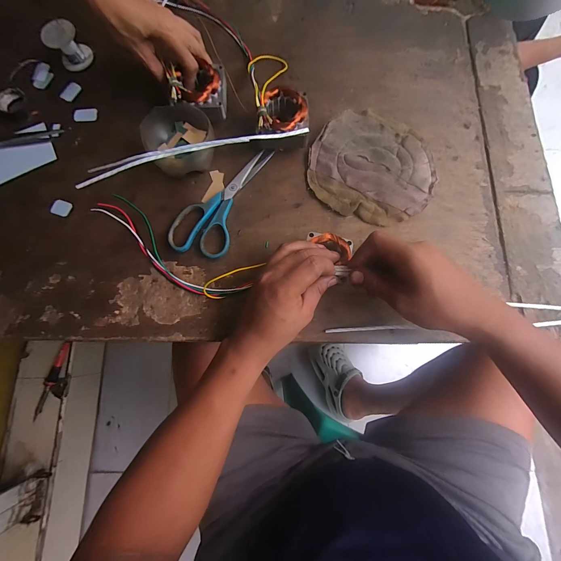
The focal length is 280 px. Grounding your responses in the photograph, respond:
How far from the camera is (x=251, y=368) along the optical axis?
304 mm

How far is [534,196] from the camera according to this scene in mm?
412

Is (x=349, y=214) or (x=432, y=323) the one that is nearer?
(x=432, y=323)

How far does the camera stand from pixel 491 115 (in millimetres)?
442

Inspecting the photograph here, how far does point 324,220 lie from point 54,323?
0.382 meters

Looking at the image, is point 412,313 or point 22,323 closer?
point 412,313

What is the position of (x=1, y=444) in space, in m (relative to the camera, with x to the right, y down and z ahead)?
(-0.767, 0.451, 0.767)

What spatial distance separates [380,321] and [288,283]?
162mm

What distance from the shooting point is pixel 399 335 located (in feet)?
1.196

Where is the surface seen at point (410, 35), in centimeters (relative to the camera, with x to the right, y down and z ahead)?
(22.4, -42.2, 48.0)

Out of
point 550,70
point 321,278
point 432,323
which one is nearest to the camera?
point 432,323

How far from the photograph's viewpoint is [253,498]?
39.5 cm

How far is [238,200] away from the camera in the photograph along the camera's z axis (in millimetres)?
398

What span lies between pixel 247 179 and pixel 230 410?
307mm

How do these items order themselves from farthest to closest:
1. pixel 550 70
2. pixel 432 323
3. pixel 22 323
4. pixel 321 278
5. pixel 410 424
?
pixel 550 70, pixel 410 424, pixel 22 323, pixel 321 278, pixel 432 323

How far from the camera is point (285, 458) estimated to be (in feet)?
1.382

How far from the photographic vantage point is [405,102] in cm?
44.2

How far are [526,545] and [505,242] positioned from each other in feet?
1.355

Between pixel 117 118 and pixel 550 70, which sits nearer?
pixel 117 118

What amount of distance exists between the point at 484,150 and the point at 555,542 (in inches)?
49.08

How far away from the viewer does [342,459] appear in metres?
0.416

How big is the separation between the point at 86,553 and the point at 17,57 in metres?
0.693

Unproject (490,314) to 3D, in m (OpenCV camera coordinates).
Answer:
(0.195, 0.032, 0.258)
